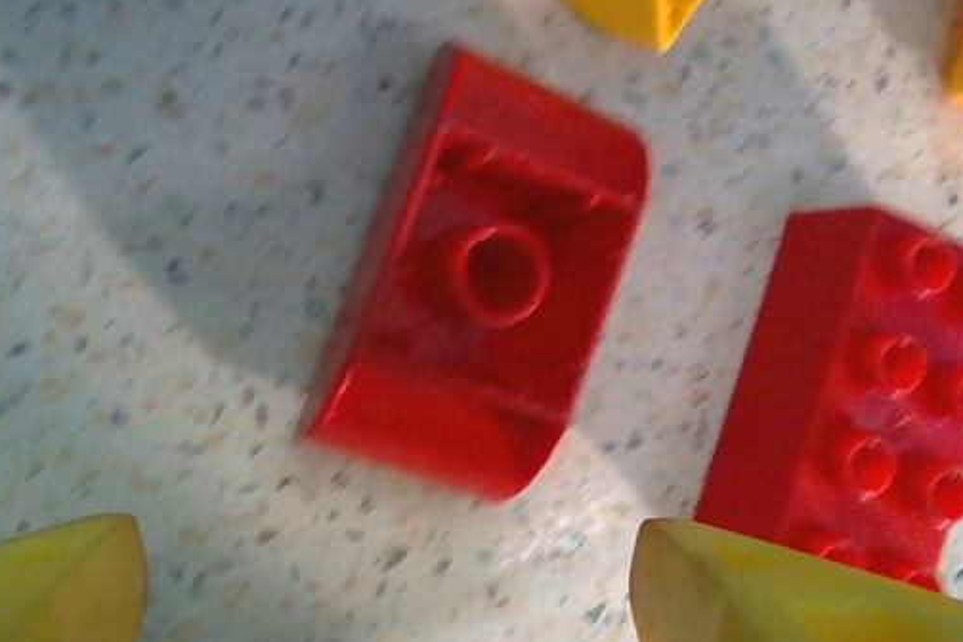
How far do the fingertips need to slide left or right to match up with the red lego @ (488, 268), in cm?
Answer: 1.3 to the right
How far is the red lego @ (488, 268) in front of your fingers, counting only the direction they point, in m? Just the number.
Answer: 0.023
